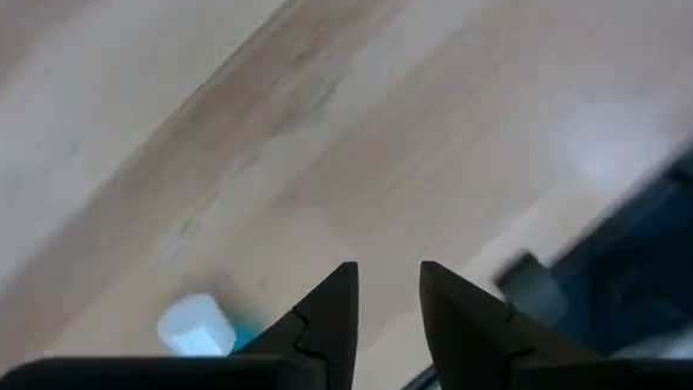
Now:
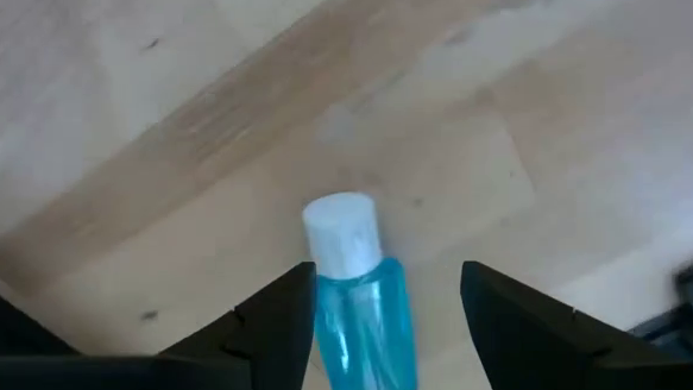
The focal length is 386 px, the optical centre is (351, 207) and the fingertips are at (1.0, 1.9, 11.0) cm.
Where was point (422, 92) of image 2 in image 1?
[234, 208]
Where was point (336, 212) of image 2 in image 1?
[186, 316]
